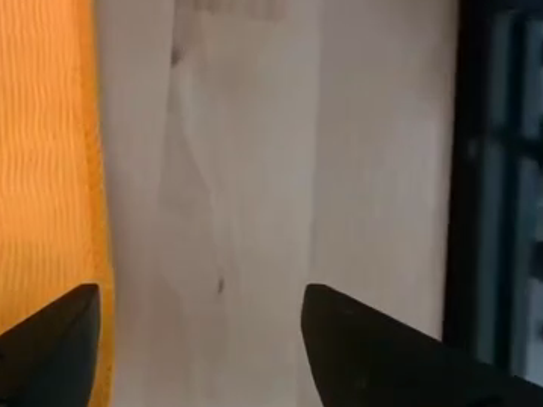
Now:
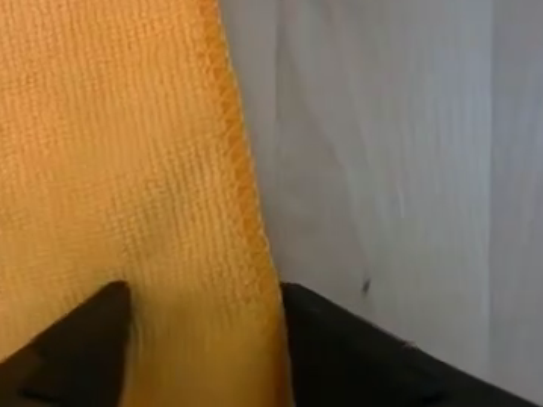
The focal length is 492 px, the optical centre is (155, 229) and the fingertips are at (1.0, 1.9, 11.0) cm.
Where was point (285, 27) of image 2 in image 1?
[175, 89]
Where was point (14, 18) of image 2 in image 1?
out of view
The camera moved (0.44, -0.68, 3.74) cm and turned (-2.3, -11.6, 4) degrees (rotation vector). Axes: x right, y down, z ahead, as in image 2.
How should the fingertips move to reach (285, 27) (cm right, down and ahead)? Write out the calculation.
Same point in image 1: (175, 89)
Lens distortion: small
Without the rotation = (175, 89) rotated by (2.3, 11.6, -4) degrees = (267, 58)
Disparity in y = 58 − 27 = 31 px
Pixels from centre = 58 − 229 = -171 px
Depth = (focal length × move down − pixels from centre × move ahead) ÷ disparity = (492 × (-0.68) − (-171) × 3.74) ÷ 31 = (-334.56 − (-639.54)) ÷ 31 = 304.98 ÷ 31 = 9.8 cm
Right of the camera = (x − centre x) × depth ÷ focal length = (285 − 155) × 9.8 ÷ 492 = 2.6 cm
Down from the camera = (y − centre y) × depth ÷ focal length = (27 − 229) × 9.8 ÷ 492 = -4.0 cm
From the fingertips = (right, down, depth) − fingertips = (2.6, -4.0, 9.8) − (1.0, 1.9, 11.0) = (1.6, -5.9, -1.2) cm
Between the fingers? no
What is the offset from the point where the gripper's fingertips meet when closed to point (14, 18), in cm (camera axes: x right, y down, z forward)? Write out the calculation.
Same point in image 1: out of view, so can't triangulate
Depth ≈ 10.1 cm
Right of the camera = (x − centre x) × depth ÷ focal length = (14 − 155) × 10.1 ÷ 492 = -2.9 cm
Down from the camera = (y − centre y) × depth ÷ focal length = (18 − 229) × 10.1 ÷ 492 = -4.3 cm
From the fingertips = (right, down, depth) − fingertips = (-2.9, -4.3, 10.1) − (1.0, 1.9, 11.0) = (-3.9, -6.2, -0.9) cm
Between the fingers? no
